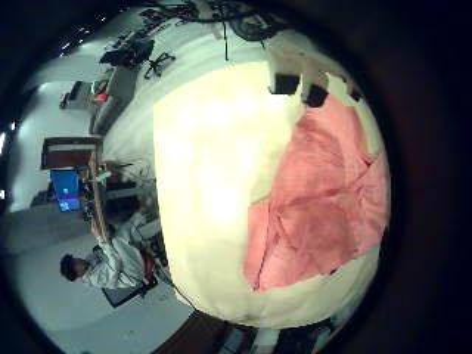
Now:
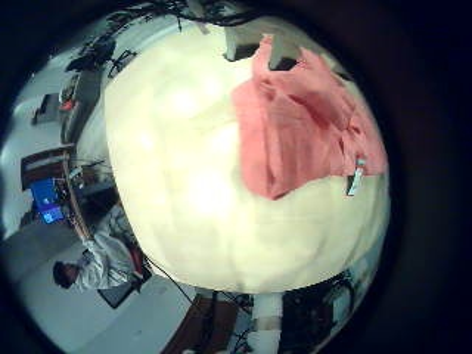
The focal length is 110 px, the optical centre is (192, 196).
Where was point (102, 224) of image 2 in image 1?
[122, 231]
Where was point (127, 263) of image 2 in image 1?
[139, 270]
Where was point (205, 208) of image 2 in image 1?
hidden
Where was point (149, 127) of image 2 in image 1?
[221, 194]
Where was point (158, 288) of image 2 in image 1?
[159, 295]
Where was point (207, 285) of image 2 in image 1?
[226, 317]
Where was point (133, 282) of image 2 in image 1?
[140, 287]
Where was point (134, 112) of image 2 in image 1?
[202, 165]
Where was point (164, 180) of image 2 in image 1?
[224, 248]
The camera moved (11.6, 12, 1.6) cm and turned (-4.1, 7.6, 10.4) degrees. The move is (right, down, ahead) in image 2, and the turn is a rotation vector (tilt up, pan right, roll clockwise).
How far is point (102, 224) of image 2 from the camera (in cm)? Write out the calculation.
Same point in image 1: (122, 231)
Lens distortion: too large to triangulate
Depth by eye ≈ 77.9 cm
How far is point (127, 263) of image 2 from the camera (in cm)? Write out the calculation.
Same point in image 1: (139, 270)
Lens distortion: too large to triangulate
Depth by eye ≈ 84.9 cm
